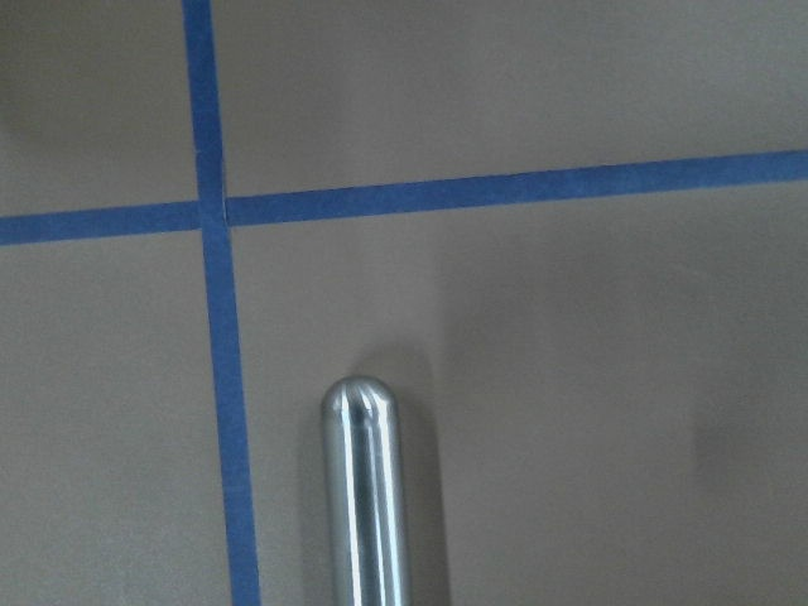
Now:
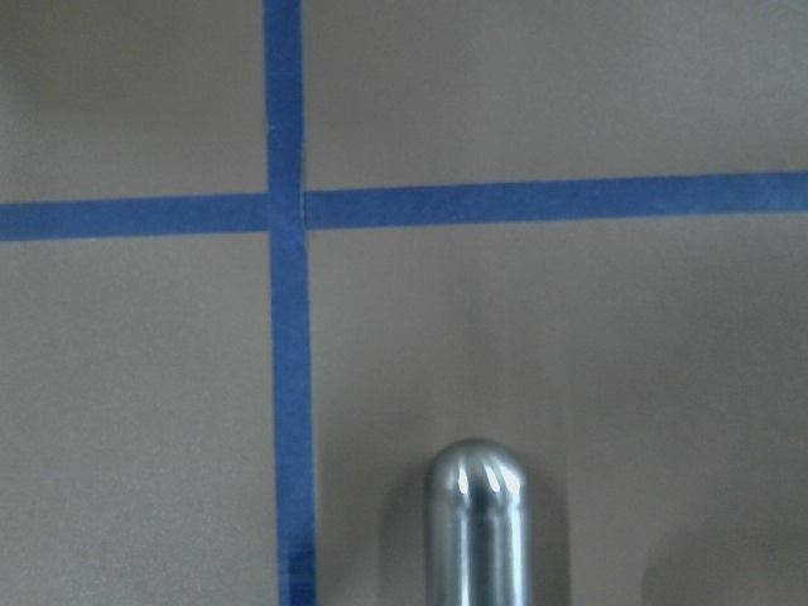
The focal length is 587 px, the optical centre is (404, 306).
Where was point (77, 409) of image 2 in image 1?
[66, 365]
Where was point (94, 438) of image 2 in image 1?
[80, 388]
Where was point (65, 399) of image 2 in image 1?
[56, 357]
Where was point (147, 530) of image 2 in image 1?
[124, 459]
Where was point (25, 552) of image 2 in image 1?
[31, 478]
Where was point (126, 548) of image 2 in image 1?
[109, 473]
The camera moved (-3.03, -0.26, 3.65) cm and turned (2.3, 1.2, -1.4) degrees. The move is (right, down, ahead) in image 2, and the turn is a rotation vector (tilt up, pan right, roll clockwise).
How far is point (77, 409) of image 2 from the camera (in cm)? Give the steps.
In image 1: (66, 365)
Lens distortion: small
Without the rotation = (66, 365) rotated by (-2.3, -1.2, 1.4) degrees = (46, 381)
Shift in x = 46 − 77 = -31 px
Pixels from centre = 46 − 404 = -358 px
Depth = (focal length × move right − pixels from centre × move ahead) / shift = (587 × (-3.03) − (-358) × 3.65) / (-31) = (-1778.61 − (-1306.7)) / (-31) = -471.91 / (-31) = 15.2 cm
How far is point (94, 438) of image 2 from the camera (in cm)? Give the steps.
In image 1: (80, 388)
Lens distortion: small
Without the rotation = (80, 388) rotated by (-2.3, -1.2, 1.4) degrees = (59, 405)
Shift in x = 59 − 94 = -35 px
Pixels from centre = 59 − 404 = -345 px
Depth = (focal length × move right − pixels from centre × move ahead) / shift = (587 × (-3.03) − (-345) × 3.65) / (-35) = (-1778.61 − (-1259.25)) / (-35) = -519.36 / (-35) = 14.8 cm
